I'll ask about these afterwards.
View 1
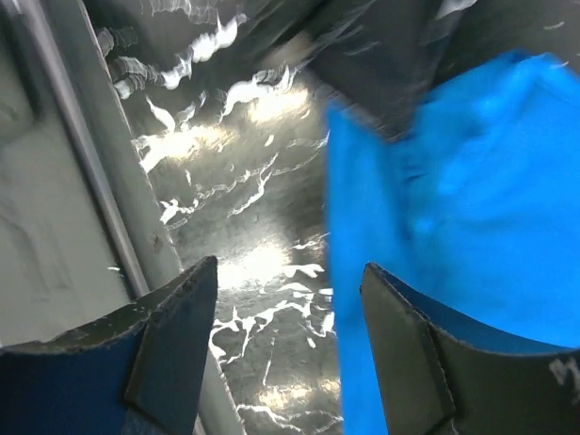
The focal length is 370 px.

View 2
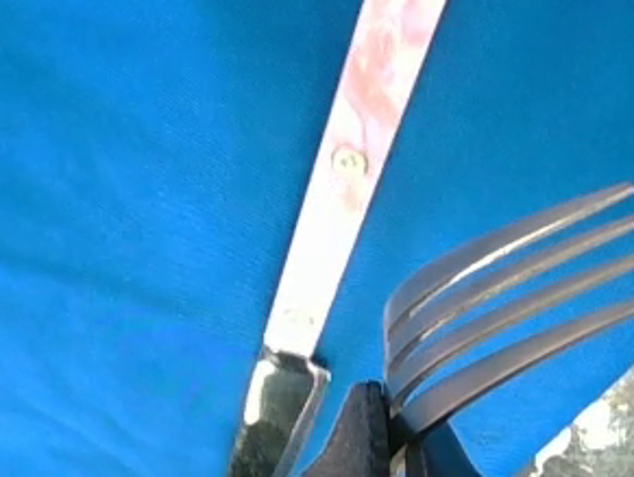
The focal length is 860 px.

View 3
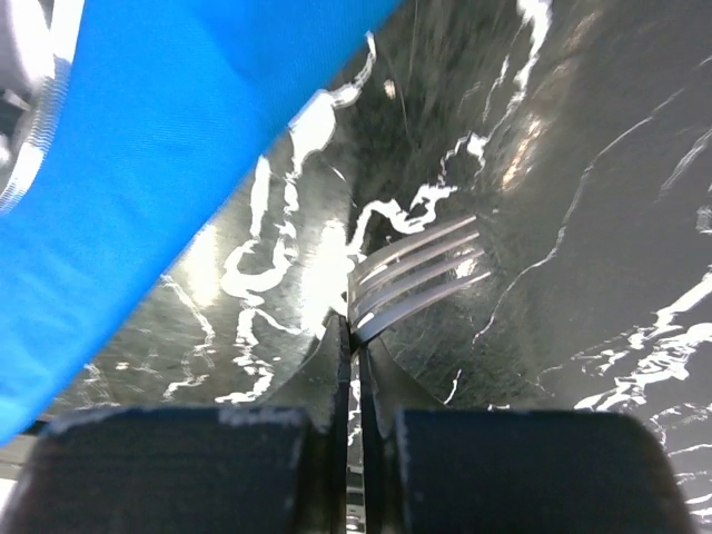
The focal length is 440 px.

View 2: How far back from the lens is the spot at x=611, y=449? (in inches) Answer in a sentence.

The estimated depth of the spot at x=611, y=449 from the camera is 8.2 inches.

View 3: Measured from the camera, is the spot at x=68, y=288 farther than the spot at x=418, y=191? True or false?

True.

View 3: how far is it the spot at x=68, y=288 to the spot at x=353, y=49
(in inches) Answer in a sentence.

The real-world distance between the spot at x=68, y=288 and the spot at x=353, y=49 is approximately 5.9 inches.

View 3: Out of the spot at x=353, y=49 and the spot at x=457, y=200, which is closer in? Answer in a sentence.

Between the spot at x=457, y=200 and the spot at x=353, y=49, the nearer to the camera turns out to be the spot at x=353, y=49.

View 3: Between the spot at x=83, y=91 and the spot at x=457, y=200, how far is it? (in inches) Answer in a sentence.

The distance separating the spot at x=457, y=200 and the spot at x=83, y=91 is roughly 4.2 inches.

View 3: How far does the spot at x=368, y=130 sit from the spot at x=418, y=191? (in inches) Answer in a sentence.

The estimated distance from the spot at x=368, y=130 to the spot at x=418, y=191 is 1.0 inches.

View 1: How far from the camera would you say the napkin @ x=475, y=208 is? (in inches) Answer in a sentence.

In camera coordinates, the napkin @ x=475, y=208 has a depth of 7.5 inches.

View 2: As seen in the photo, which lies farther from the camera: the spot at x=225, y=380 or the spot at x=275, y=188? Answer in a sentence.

Of the pair the spot at x=225, y=380 and the spot at x=275, y=188, the one farther out is the spot at x=225, y=380.

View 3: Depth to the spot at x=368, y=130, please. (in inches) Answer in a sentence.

The spot at x=368, y=130 appears at a camera distance of 4.6 inches.

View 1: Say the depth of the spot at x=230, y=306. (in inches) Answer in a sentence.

The camera is separated from the spot at x=230, y=306 by 8.9 inches.

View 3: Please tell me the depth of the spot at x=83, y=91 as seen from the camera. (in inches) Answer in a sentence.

From where the picture was taken, the spot at x=83, y=91 is about 4.4 inches away.

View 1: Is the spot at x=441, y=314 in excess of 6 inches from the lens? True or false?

False.

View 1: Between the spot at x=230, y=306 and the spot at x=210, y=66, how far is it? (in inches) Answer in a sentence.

The distance separating the spot at x=210, y=66 and the spot at x=230, y=306 is roughly 5.6 inches.

